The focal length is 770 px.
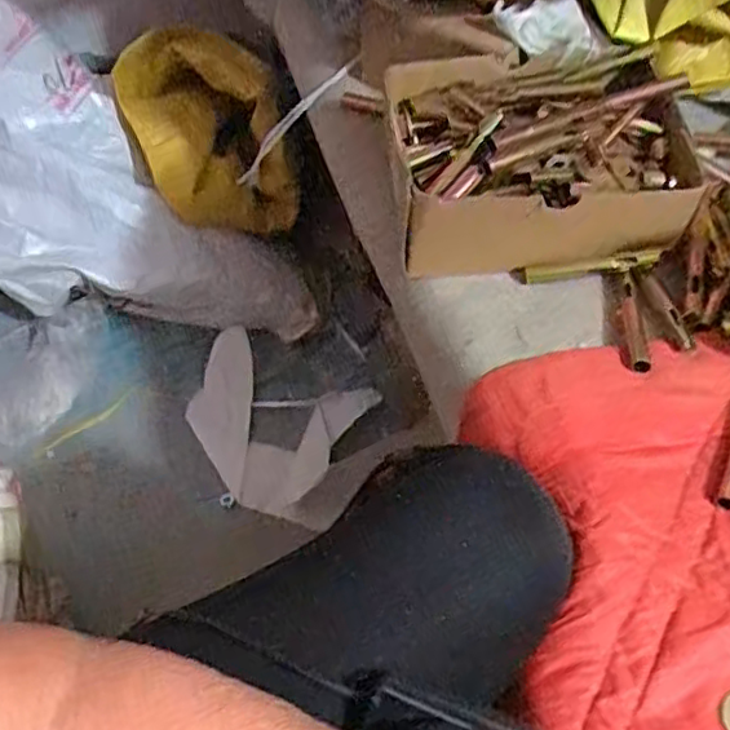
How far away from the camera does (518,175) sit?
1.594 ft

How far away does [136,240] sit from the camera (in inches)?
37.31

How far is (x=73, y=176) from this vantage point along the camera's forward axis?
911 millimetres

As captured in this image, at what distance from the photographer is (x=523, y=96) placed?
52.9 centimetres

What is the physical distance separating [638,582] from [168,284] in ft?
2.535

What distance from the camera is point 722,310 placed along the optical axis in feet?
1.569

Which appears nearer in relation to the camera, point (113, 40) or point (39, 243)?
point (39, 243)

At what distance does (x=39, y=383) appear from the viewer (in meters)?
0.953

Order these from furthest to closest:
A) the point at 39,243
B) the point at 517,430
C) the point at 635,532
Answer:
the point at 39,243
the point at 517,430
the point at 635,532

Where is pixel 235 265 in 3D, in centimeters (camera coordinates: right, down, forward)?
(-17.3, -13.3, 102.8)

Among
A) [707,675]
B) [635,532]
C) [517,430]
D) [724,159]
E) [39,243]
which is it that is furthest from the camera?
[39,243]

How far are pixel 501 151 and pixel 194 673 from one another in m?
0.353

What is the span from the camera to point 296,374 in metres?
0.994

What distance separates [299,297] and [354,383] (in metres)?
0.171

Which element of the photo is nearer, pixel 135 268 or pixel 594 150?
pixel 594 150

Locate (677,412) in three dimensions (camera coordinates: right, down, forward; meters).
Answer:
(0.176, 0.027, 0.432)

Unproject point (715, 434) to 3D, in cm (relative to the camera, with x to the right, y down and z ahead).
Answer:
(19.3, 3.9, 42.2)

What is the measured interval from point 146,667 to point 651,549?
24.0 centimetres

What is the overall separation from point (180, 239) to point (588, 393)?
0.669 meters

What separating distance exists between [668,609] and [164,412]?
0.741 meters

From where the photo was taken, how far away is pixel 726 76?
0.615m

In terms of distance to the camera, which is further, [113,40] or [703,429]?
[113,40]

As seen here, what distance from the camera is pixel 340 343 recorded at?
1015 millimetres
